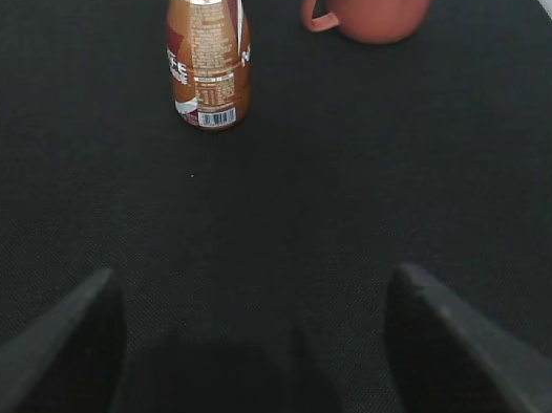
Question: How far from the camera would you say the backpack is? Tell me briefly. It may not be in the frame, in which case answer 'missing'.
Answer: missing

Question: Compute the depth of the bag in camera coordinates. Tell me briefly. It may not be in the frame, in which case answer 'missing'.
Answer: missing

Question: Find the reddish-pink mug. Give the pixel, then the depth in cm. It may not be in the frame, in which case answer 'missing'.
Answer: [379, 2], 40.0 cm

